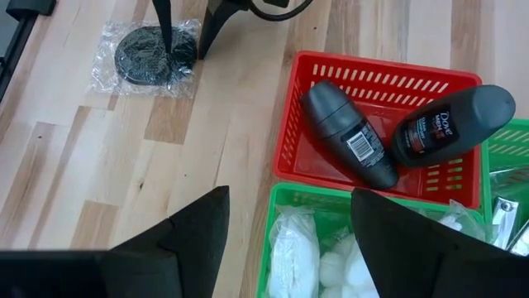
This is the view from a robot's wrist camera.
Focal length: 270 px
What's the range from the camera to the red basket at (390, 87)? Approx. 24.6 cm
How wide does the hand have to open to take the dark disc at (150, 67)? Approx. 9.5 cm
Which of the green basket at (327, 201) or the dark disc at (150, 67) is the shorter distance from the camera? The green basket
